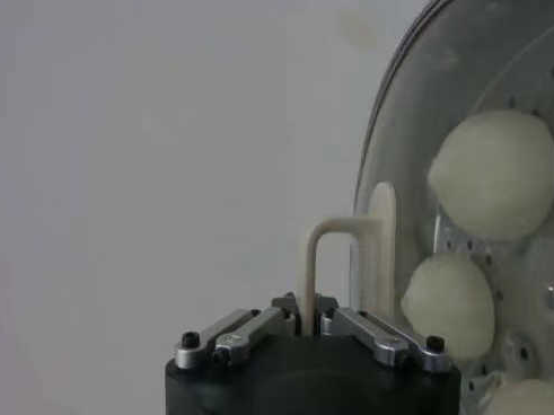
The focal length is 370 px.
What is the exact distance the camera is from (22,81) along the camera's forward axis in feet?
1.600

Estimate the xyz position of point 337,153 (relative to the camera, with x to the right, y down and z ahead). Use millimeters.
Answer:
(85, -74, 512)

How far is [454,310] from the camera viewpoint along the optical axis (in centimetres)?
24.6

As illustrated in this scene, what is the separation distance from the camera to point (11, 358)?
18.64 inches

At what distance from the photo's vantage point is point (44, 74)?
491 mm

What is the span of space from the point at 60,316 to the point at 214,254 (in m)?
0.211

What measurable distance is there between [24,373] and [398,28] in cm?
69.4

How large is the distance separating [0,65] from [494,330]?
24.47 inches

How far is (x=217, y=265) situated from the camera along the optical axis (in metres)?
0.500

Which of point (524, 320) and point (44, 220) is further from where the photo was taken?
point (44, 220)

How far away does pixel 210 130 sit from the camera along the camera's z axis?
50.1 cm

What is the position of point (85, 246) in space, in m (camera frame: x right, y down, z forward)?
(-0.250, 0.051, 0.489)

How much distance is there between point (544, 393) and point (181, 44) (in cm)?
53.0

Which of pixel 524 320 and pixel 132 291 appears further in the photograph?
pixel 132 291

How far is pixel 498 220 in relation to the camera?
0.210m

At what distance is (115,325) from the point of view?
487 millimetres

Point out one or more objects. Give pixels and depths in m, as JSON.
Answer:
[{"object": "baozi", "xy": [493, 171], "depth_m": 0.204}]

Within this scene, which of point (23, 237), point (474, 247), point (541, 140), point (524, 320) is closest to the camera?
point (541, 140)
